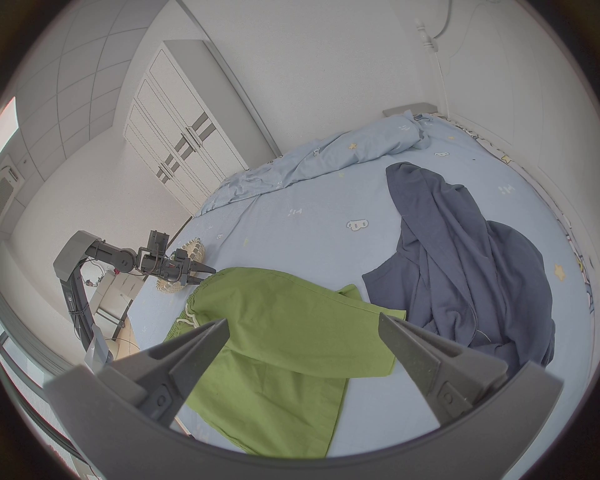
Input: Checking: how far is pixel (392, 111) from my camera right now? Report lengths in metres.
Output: 0.94 m
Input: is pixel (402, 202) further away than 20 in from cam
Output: no
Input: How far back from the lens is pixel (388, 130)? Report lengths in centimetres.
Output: 52 cm
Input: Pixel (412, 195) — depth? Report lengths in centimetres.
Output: 32 cm
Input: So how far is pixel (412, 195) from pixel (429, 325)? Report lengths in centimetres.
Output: 29 cm
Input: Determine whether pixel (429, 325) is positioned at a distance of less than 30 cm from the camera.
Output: yes
